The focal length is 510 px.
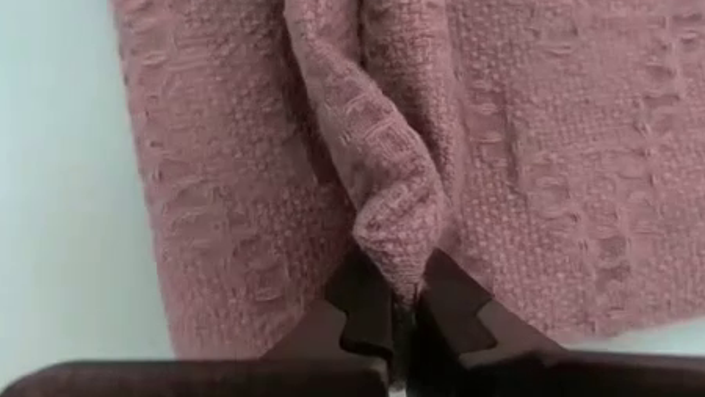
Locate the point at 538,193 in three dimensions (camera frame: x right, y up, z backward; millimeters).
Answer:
(44, 1, -123)

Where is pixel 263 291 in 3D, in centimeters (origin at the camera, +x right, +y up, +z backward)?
(-2.1, -2.1, -11.8)

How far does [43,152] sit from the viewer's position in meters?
0.121

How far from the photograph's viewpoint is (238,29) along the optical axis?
0.118 meters

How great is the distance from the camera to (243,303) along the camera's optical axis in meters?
0.118

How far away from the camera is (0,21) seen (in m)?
0.119

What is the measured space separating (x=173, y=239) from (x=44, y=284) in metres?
0.036

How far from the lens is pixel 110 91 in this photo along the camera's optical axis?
12.2 cm

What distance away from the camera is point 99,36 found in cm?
12.1

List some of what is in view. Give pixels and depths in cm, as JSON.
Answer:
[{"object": "towel", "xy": [583, 90], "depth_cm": 12.6}]

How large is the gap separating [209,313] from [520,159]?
0.269 ft

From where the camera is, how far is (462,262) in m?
0.121

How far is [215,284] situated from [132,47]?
0.059m

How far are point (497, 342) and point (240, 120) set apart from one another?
3.08 inches

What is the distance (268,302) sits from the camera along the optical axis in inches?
4.63
